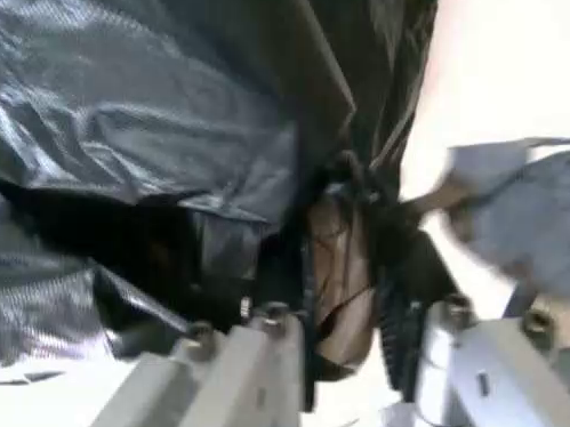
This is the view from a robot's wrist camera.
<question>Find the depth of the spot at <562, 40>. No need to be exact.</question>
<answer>The spot at <562, 40> sits about 37 cm away.</answer>
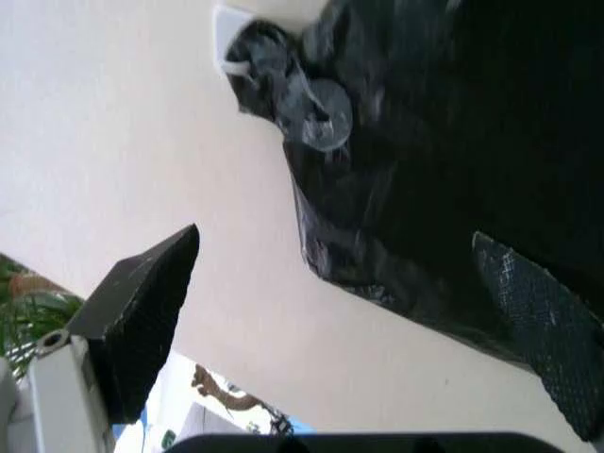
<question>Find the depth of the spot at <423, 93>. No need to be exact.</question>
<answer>The spot at <423, 93> sits about 23 cm away.</answer>
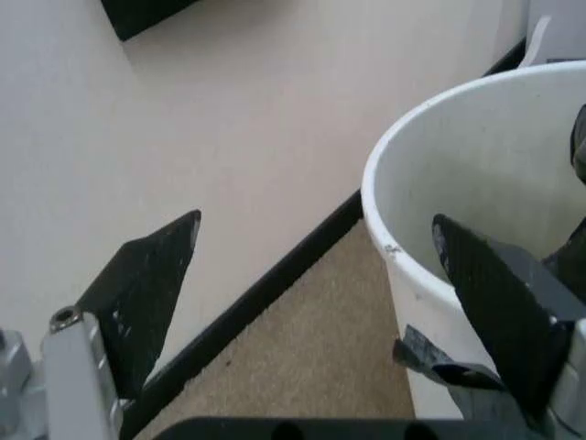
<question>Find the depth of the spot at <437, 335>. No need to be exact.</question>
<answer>The spot at <437, 335> sits about 20 cm away.</answer>
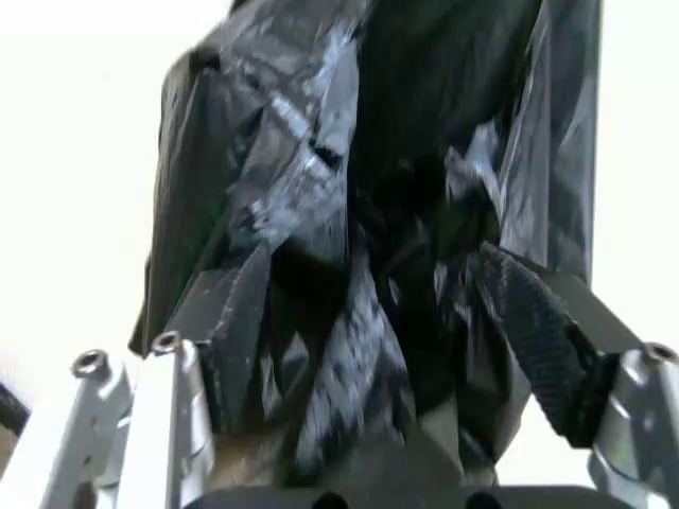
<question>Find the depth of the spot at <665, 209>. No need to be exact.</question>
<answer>The spot at <665, 209> sits about 23 cm away.</answer>
